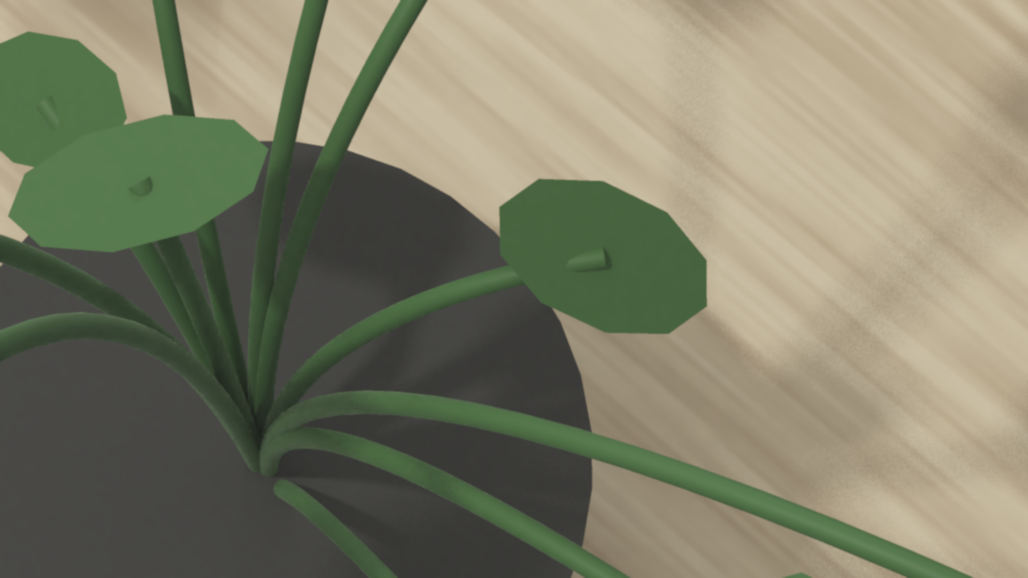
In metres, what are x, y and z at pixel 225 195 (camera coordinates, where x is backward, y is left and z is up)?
(-0.560, 0.046, 0.015)

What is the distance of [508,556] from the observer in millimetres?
723

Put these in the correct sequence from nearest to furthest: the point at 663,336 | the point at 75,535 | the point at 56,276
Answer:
the point at 56,276 < the point at 75,535 < the point at 663,336

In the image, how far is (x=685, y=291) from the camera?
2.000 feet

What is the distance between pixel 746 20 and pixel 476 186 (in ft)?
0.263

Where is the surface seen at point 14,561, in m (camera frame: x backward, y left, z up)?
(-0.722, 0.103, -0.056)

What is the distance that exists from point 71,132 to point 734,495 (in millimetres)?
152

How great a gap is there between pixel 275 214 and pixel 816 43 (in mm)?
288

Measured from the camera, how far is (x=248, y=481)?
2.383ft

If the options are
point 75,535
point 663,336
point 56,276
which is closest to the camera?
point 56,276

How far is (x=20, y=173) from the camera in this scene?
0.870 metres

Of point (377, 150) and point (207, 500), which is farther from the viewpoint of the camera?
point (377, 150)

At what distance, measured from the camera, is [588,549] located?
0.849 m

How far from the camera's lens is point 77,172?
1.850 feet

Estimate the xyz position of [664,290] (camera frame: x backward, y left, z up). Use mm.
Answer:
(-608, -26, 0)

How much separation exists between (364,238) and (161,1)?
0.430 ft

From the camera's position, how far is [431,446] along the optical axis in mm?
728

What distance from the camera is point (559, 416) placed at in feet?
2.393

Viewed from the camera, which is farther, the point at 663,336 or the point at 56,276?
the point at 663,336

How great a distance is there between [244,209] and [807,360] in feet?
0.588

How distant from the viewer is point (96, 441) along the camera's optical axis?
72.8 cm

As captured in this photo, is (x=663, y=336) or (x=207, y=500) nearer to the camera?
(x=207, y=500)

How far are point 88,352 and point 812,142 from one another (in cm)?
22.0
